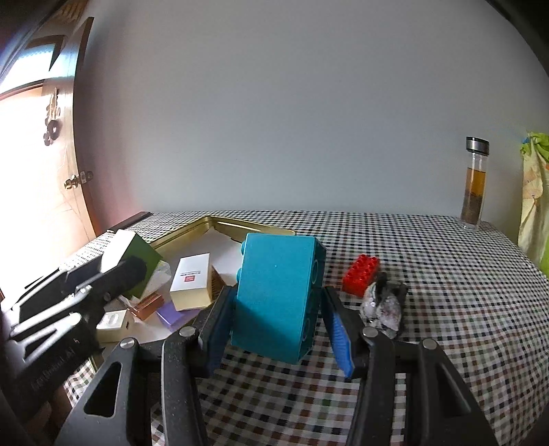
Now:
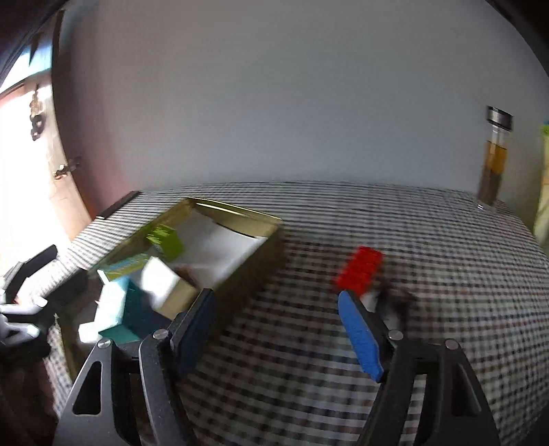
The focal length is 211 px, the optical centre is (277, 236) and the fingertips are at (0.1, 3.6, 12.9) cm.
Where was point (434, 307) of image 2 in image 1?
[425, 299]
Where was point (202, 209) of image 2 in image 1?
[221, 227]
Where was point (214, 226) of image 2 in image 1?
[232, 243]
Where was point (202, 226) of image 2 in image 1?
[221, 243]
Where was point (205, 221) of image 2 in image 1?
[223, 238]
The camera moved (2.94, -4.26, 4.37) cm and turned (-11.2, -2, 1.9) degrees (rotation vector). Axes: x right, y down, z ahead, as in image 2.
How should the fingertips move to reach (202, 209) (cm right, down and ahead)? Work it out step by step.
Match in image 1: (221, 227)
Lens distortion: too large to triangulate
Depth ≈ 32.6 cm
Right of the camera ≈ -12.1 cm
Down from the camera ≈ -4.3 cm
From the fingertips = (right, down, depth) - fingertips = (-12.1, -4.3, 32.6) - (0.1, 3.6, 12.9) = (-12.2, -7.9, 19.7) cm
Would closing now pinch that exact spot? no
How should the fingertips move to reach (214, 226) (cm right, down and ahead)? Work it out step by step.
Match in image 1: (232, 243)
Lens distortion: small
Without the rotation = (232, 243) rotated by (11.2, 2, -1.9) degrees = (239, 203)
Parallax in x = 239 - 214 = 25 px
Pixels from centre = 239 - 277 = -38 px
Depth = (focal length × move right - pixels from centre × move ahead) / parallax = (211 × 2.94 - (-38) × 4.37) / 25 = (620.34 - (-166.06)) / 25 = 786.4 / 25 = 31.5 cm
Right of the camera ≈ -9.6 cm
Down from the camera ≈ -1.5 cm
From the fingertips = (right, down, depth) - fingertips = (-9.6, -1.5, 31.5) - (0.1, 3.6, 12.9) = (-9.7, -5.1, 18.6) cm
Would closing now pinch that exact spot? no
